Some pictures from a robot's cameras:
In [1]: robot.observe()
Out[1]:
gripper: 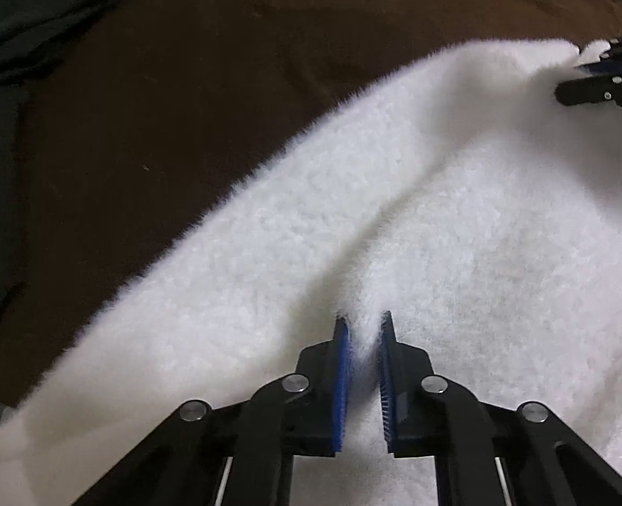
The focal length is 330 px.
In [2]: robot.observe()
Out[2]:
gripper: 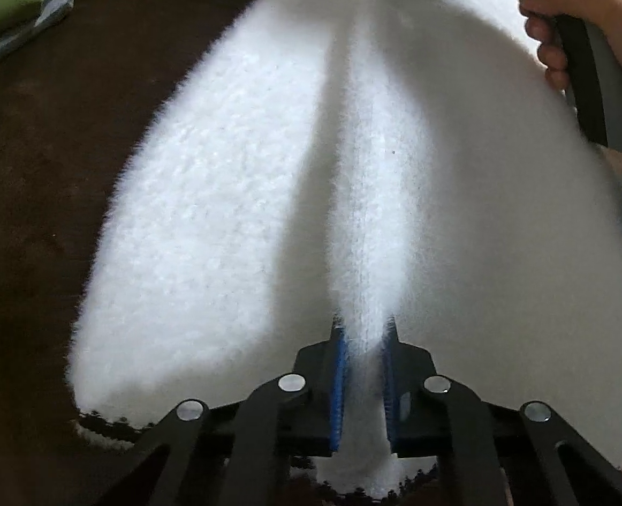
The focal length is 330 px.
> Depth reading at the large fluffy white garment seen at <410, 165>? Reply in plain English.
Measured from the camera, the large fluffy white garment seen at <410, 165> is 13.6cm away.
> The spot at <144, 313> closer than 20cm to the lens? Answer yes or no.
Yes
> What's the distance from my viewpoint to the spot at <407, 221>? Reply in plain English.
Measured from the camera, the spot at <407, 221> is 13.0cm away.
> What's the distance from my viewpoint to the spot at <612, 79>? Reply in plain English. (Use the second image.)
In camera coordinates, the spot at <612, 79> has a depth of 10.7cm.
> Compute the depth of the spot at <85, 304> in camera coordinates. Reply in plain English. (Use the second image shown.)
The spot at <85, 304> appears at a camera distance of 10.5cm.
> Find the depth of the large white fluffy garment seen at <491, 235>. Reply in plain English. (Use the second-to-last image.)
From the lens, the large white fluffy garment seen at <491, 235> is about 13.0cm away.
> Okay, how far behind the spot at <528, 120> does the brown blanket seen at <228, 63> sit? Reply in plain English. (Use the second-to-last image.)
The brown blanket seen at <228, 63> is more remote from the camera than the spot at <528, 120> by 4.3cm.
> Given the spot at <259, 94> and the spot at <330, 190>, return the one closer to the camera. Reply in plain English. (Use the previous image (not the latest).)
Of the spot at <259, 94> and the spot at <330, 190>, the lower depth value goes to the spot at <330, 190>.
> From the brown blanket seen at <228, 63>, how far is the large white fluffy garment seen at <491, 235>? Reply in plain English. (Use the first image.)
The vector from the brown blanket seen at <228, 63> to the large white fluffy garment seen at <491, 235> has a length of 20.0cm.
